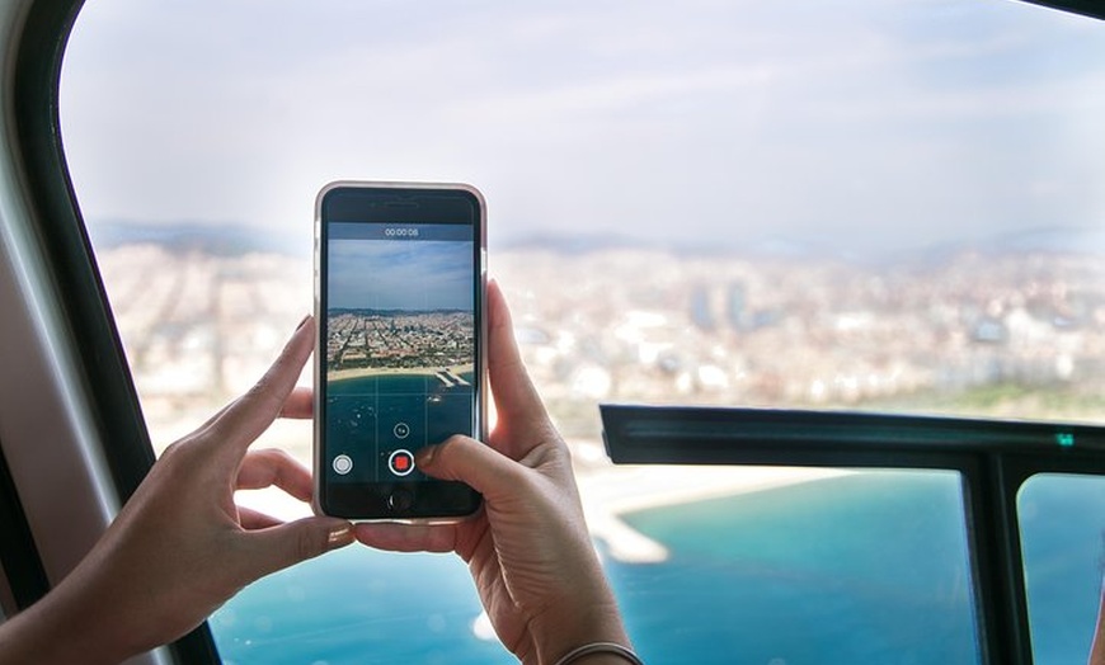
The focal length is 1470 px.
Looking at the smartphone, how wide is it, in mm? Reply in plain English.
I'd estimate 78mm.
Estimate the distance from the camera to the smartphone. In mm, please. Reply in plain English.
It's about 691mm away.
Longest visible extent of the smartphone, in mm? Reply in plain English.
I'd put the smartphone at 158mm.
